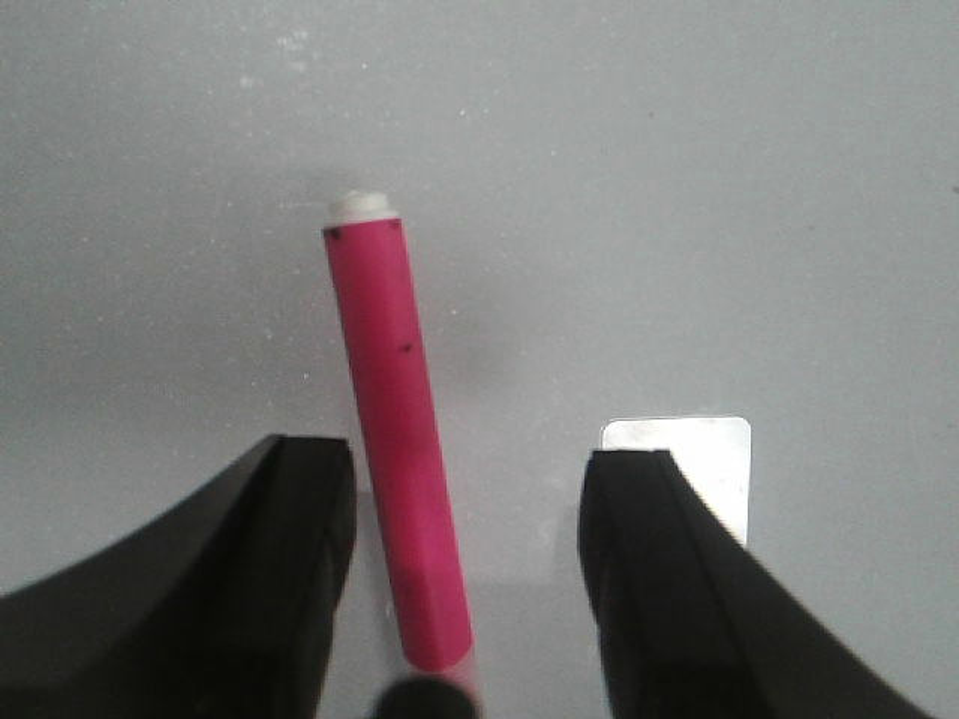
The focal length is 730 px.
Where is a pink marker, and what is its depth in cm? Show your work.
Location: (364, 238)
Endpoints: (366, 449), (438, 435)
Size in pixels = sqrt((438 - 366)**2 + (449 - 435)**2) = 73 px
Real size ~ 1.5 cm
Depth = focal length * real size / size in pixels = 730 * 1.5 / 73 = 15.0 cm
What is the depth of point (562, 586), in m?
0.167
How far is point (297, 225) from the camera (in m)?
0.152
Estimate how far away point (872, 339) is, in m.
0.170
